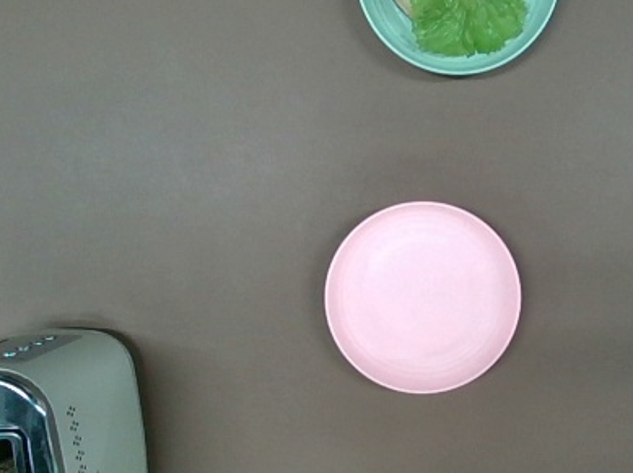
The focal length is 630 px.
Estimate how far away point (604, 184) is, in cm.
64.9
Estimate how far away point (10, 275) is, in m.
0.66
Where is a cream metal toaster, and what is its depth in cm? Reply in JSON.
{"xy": [44, 402], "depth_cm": 50.5}
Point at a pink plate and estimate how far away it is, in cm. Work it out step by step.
Pixel: (422, 282)
Edge pixels: (326, 297), (519, 297)
Size in the image = 519 - 326 = 193 px
True size ~ 19.8 cm
Depth = focal length * true size / size in the image = 630 * 19.8 / 193 = 64.6 cm
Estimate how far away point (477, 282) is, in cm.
65.8
